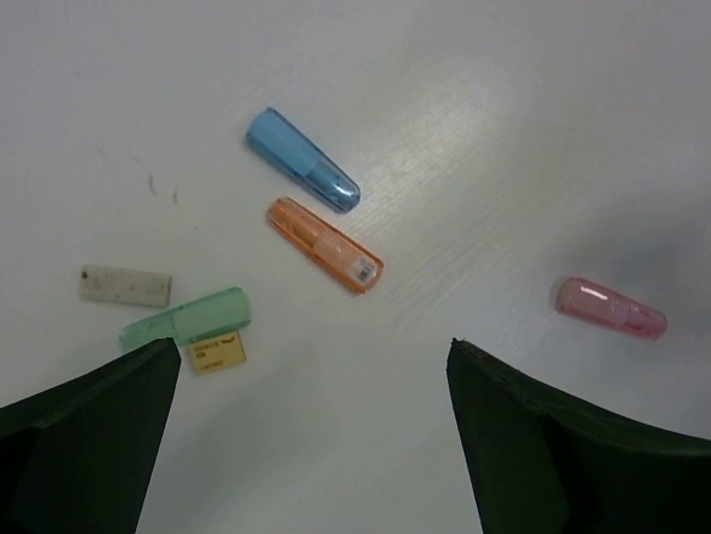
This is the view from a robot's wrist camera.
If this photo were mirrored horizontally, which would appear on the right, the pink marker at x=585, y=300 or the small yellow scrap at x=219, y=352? The small yellow scrap
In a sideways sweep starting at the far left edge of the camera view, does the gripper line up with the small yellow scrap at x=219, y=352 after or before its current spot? Before
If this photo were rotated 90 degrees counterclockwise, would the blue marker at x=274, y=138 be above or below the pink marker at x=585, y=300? Below
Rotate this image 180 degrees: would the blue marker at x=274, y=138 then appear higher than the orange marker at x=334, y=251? No
